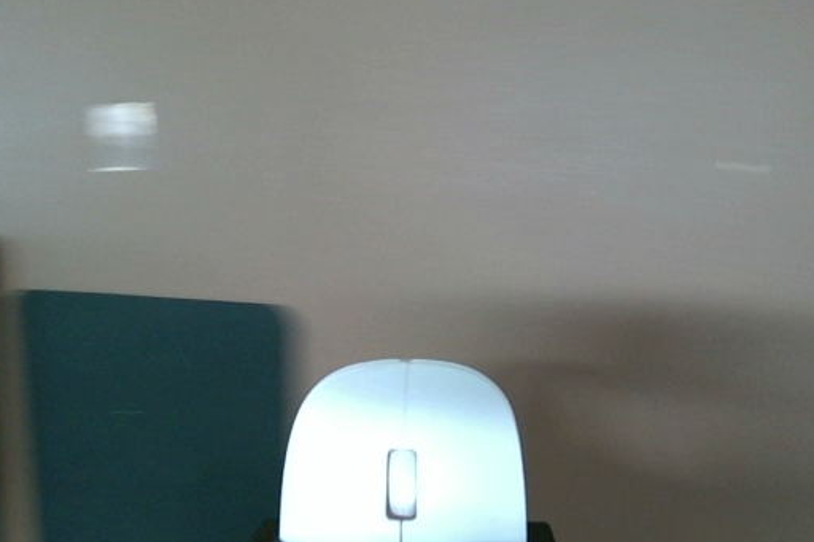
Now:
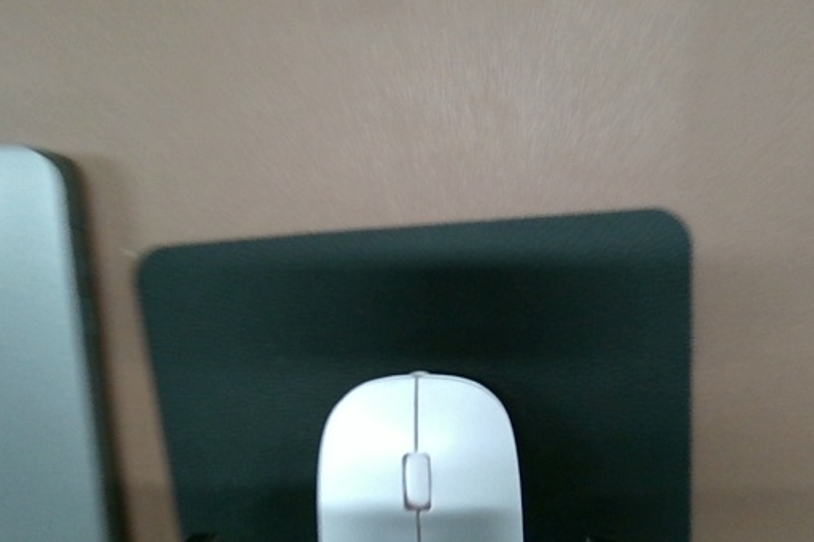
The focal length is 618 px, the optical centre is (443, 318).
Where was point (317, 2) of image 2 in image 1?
[92, 164]
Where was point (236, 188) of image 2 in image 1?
[50, 263]
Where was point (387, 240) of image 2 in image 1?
[122, 303]
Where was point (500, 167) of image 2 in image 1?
[180, 268]
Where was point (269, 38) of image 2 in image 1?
[69, 181]
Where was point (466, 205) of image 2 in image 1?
[163, 288]
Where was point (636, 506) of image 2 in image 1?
[254, 491]
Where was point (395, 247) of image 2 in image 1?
[126, 308]
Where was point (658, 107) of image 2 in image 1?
[264, 242]
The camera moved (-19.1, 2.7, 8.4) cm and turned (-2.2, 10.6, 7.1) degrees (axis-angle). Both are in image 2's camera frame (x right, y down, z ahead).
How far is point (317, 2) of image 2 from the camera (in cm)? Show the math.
Match in image 1: (92, 164)
Lens distortion: small
Corrected for the turn = (92, 164) rotated by (2.2, -10.6, -7.1) degrees = (-105, 174)
Parallax in x = -105 - 317 = -422 px
Pixels from centre = -105 - 443 = -548 px
Depth = (focal length · move right - pixels from centre · move ahead) / parallax = (618 · (-19.1) - (-548) · 8.4) / (-422) = (-11803.8 - (-4603.2)) / (-422) = -7200.6 / (-422) = 17.1 cm
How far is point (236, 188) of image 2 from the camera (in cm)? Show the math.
Match in image 1: (50, 263)
Lens distortion: small
Corrected for the turn = (50, 263) rotated by (2.2, -10.6, -7.1) degrees = (-142, 293)
Parallax in x = -142 - 236 = -378 px
Pixels from centre = -142 - 443 = -585 px
Depth = (focal length · move right - pixels from centre · move ahead) / parallax = (618 · (-19.1) - (-585) · 8.4) / (-378) = (-11803.8 - (-4914)) / (-378) = -6889.8 / (-378) = 18.2 cm
